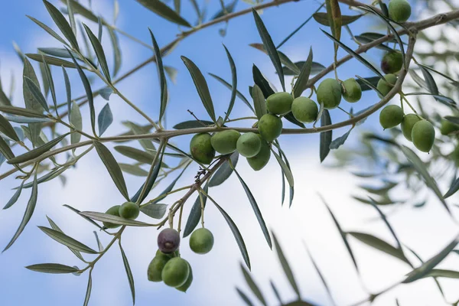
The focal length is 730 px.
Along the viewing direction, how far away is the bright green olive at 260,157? 18.5 inches
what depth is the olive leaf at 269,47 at 19.0 inches
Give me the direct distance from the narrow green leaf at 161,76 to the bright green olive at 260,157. 3.2 inches
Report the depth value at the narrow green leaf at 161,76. 18.5 inches
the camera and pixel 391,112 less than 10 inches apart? No
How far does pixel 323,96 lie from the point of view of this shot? 18.6 inches
